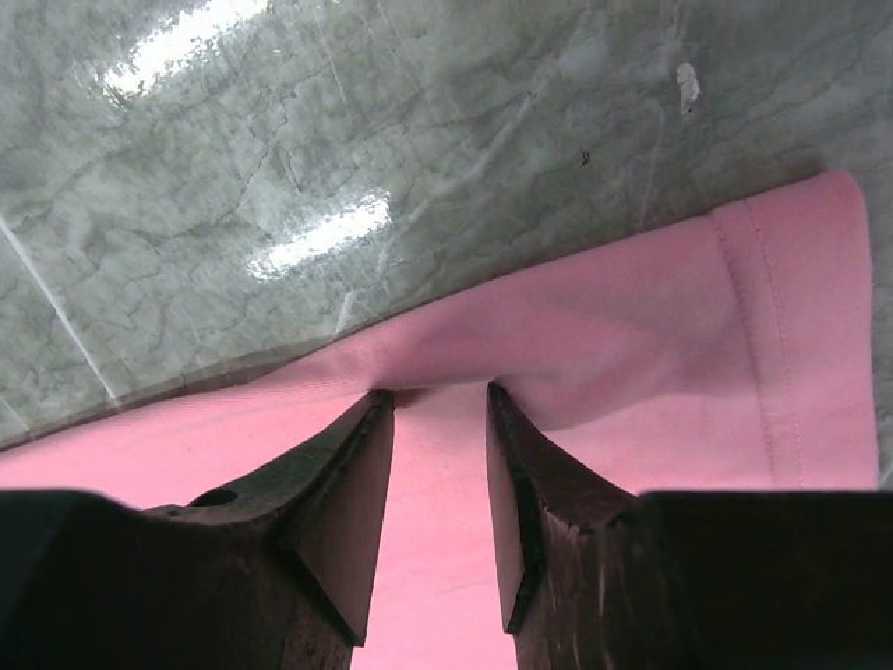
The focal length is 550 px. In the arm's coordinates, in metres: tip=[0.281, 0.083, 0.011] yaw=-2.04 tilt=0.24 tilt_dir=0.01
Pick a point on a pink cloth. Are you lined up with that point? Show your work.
Pink cloth: at (689, 355)
Going straight down, the gripper lands at: (439, 394)
Gap right in the picture ≈ 0.062 m
Gap up in the picture ≈ 0.020 m
Picture right, in the arm's axes = (cos(yaw), sin(yaw)) = (cos(-2.04), sin(-2.04)) = (-0.452, -0.892)
Picture up, in the arm's axes = (-sin(yaw), cos(yaw)) = (0.892, -0.452)
Move = gap right × picture right + gap up × picture up = 0.062 × (-0.452, -0.892) + 0.020 × (0.892, -0.452) = (-0.010, -0.064) m
Goal = tip + move = (0.281, 0.083) + (-0.010, -0.064) = (0.271, 0.019) m
Distance to move = √((-0.010)² + (-0.064)²) = 0.065 m
Lined up (within 0.02 m)? 0.065 ≥ 0.02, so no
